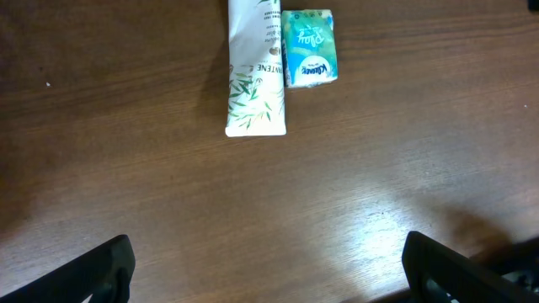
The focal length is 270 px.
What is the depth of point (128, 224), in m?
0.29
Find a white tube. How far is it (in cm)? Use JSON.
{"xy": [255, 81], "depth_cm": 26.2}
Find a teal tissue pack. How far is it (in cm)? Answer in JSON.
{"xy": [309, 55], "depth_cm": 28.2}
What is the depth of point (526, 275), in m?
0.39
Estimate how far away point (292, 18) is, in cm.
27.5
